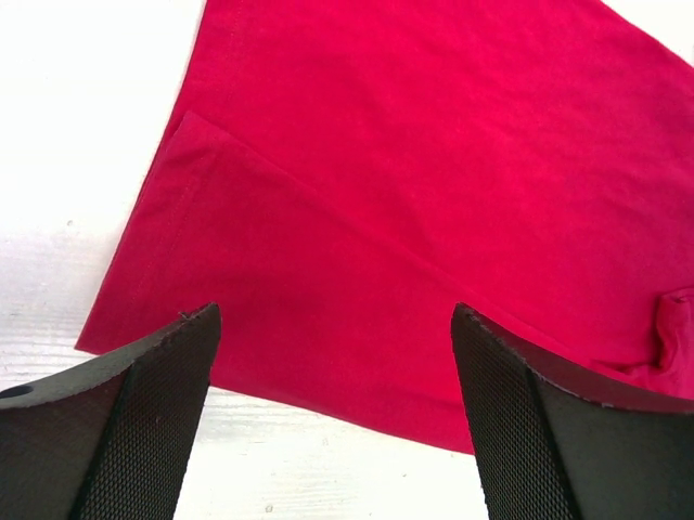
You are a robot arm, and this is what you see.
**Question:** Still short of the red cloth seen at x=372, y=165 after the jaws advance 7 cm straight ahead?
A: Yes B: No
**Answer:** A

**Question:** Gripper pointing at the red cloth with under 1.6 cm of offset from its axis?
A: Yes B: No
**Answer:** B

